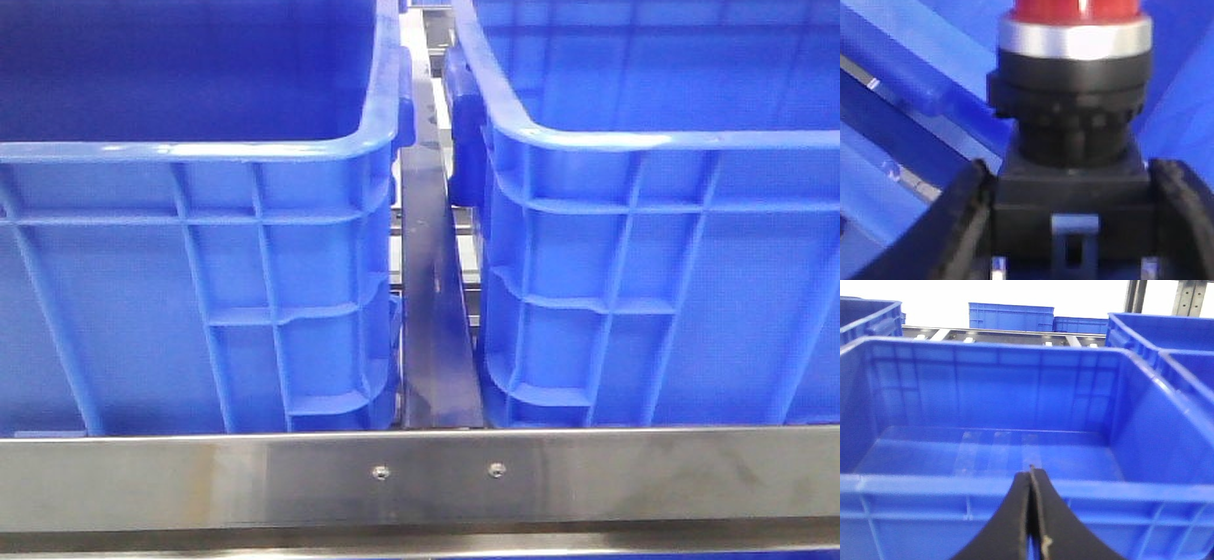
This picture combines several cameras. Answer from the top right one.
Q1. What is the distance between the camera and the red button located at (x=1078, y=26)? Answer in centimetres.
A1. Around 9.8 centimetres.

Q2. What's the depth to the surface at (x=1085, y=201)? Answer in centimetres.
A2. 10.8 centimetres or so.

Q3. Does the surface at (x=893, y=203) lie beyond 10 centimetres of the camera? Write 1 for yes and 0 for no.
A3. 1

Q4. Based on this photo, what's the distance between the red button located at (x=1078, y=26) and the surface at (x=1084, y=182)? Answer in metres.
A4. Best guess: 0.028 metres.

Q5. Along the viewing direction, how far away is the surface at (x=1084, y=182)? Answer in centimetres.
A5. Roughly 10.7 centimetres from the viewpoint.

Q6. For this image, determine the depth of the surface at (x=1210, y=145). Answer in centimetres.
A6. Approximately 24.6 centimetres.

